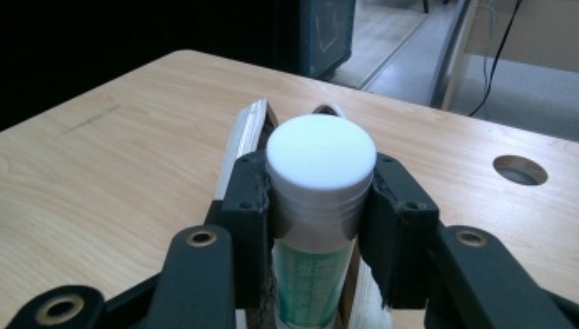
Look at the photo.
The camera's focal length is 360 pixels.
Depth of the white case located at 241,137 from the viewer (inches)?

9.2 inches.

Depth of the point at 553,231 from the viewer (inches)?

12.2 inches.

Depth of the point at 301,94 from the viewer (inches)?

20.0 inches.

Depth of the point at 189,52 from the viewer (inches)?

25.1 inches.

